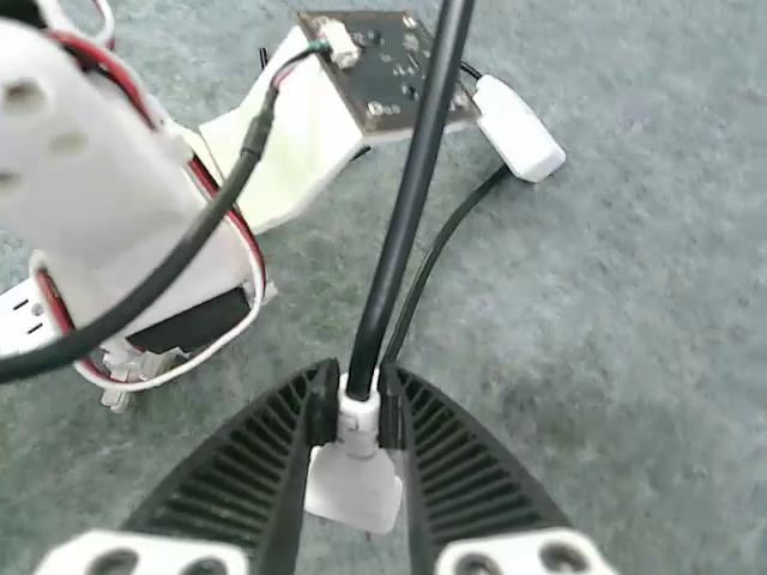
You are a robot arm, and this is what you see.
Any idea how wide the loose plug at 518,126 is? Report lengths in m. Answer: I'd put it at 0.027 meters.
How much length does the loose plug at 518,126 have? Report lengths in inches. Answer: I'd guess 2.4 inches.
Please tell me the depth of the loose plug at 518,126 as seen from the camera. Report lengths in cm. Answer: Somewhere near 27.7 centimeters.
